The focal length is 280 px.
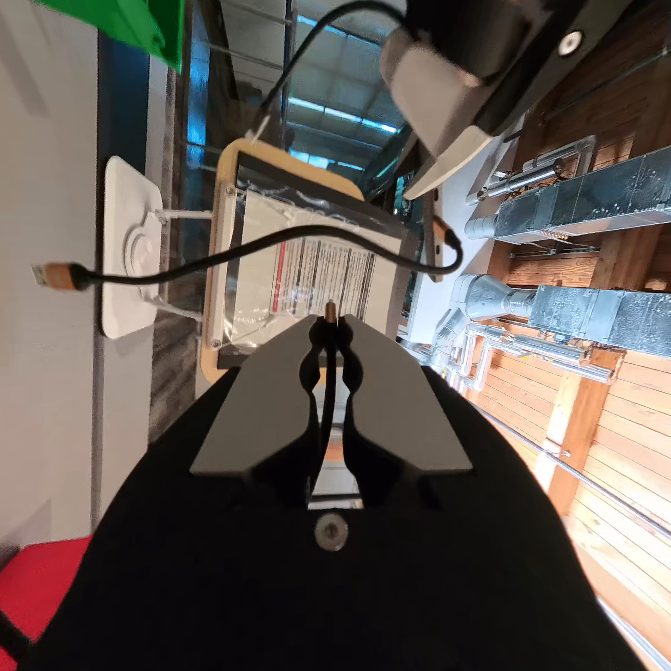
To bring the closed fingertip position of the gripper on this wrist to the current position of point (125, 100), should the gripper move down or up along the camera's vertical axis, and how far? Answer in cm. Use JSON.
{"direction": "up", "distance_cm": 28.7}

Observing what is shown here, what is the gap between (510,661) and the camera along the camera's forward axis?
0.122 ft

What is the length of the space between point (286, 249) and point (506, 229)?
2567 mm

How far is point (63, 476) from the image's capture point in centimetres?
31.9

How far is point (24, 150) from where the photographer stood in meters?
0.23

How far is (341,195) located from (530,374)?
3.07 metres

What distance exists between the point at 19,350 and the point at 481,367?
3.16 meters

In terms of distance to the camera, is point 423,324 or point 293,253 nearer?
point 293,253

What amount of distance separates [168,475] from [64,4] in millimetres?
338

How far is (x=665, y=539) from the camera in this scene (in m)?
1.75

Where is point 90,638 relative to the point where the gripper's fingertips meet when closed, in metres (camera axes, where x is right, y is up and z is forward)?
(-0.033, -0.049, -0.106)

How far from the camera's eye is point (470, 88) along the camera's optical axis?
0.13 m

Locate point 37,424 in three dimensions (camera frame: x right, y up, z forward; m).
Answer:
(-0.290, -0.087, 0.274)

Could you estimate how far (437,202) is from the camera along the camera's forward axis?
0.642ft

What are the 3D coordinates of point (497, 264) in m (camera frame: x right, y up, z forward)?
(1.784, 0.785, 3.094)

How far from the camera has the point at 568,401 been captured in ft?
6.93

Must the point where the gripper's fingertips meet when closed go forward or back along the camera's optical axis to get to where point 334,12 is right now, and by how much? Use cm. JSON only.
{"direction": "forward", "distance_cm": 18.0}

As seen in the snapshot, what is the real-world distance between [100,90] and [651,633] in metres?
3.29

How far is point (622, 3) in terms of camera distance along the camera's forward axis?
101mm

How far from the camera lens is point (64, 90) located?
25.7cm

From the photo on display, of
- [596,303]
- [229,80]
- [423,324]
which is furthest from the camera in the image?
[229,80]

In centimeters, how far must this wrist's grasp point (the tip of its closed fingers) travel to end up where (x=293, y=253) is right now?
30.7

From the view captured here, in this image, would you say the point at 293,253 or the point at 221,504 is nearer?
the point at 221,504

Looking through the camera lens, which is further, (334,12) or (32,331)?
(334,12)

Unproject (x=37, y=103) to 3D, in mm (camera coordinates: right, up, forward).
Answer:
(-245, 191, 232)

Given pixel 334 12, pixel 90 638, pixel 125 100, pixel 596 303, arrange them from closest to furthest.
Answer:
pixel 90 638 → pixel 334 12 → pixel 125 100 → pixel 596 303
